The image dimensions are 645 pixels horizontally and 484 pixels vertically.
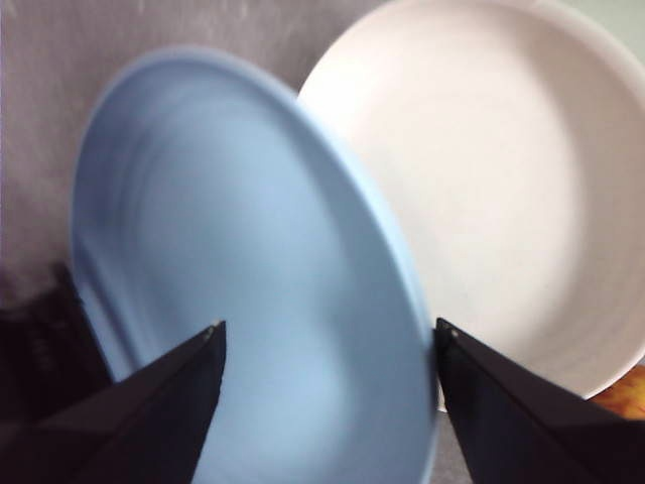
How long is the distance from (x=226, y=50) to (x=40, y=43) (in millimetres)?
124

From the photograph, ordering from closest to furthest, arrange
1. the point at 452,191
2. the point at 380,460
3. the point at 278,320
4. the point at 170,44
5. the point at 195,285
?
the point at 380,460 → the point at 278,320 → the point at 195,285 → the point at 452,191 → the point at 170,44

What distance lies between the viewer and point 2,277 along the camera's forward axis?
0.259 meters

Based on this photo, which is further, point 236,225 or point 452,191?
point 452,191

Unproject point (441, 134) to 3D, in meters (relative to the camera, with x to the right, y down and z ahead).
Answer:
(0.058, -0.056, 0.236)

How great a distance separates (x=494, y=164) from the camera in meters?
0.224

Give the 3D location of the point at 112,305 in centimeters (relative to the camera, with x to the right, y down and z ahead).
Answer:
(-11.1, 3.2, 23.5)

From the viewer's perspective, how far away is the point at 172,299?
0.710 feet

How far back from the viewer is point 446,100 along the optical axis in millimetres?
230

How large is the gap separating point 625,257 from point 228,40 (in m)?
0.304

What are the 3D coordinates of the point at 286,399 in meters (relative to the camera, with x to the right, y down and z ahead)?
(-0.017, 0.063, 0.185)

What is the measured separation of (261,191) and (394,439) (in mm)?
100

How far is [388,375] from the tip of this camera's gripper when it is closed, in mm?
34

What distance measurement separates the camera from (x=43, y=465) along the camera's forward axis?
6.0cm

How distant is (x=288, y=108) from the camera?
0.511 ft

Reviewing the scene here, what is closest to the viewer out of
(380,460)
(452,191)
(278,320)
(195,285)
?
(380,460)

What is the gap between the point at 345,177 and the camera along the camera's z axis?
167mm

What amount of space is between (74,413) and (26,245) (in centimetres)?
23.1

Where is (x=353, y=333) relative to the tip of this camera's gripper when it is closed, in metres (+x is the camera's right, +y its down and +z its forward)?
(0.008, 0.006, 0.033)

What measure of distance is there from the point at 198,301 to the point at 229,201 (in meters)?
0.053

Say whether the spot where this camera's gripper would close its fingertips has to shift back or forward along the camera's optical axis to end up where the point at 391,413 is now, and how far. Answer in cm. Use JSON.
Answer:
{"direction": "forward", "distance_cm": 1.9}

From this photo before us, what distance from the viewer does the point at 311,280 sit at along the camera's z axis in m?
0.173

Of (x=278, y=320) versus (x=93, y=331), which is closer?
(x=278, y=320)

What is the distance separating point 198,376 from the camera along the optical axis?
0.108 metres

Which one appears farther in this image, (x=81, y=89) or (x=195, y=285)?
(x=81, y=89)

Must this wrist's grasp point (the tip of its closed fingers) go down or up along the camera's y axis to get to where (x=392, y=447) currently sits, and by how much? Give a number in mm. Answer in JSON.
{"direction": "down", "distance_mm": 41}

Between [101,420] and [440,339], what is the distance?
83 mm
